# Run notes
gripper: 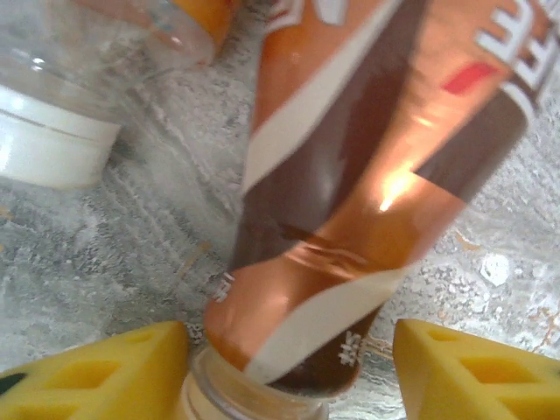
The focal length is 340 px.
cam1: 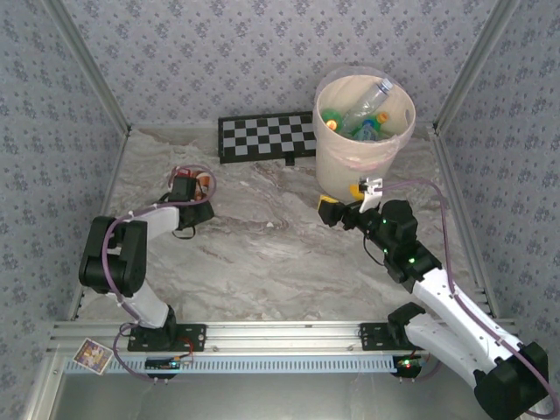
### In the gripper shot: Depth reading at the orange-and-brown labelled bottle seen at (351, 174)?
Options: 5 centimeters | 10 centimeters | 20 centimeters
5 centimeters

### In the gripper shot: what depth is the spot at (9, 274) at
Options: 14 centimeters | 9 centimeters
9 centimeters

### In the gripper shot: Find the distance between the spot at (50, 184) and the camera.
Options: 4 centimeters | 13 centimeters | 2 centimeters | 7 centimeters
7 centimeters

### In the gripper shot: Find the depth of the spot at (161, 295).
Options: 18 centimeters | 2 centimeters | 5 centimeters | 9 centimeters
9 centimeters

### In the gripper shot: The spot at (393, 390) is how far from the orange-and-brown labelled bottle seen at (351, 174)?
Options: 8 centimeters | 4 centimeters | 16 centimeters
8 centimeters

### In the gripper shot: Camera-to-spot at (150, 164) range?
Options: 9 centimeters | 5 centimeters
9 centimeters

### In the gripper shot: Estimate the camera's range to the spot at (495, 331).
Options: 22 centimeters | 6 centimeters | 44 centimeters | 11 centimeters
11 centimeters

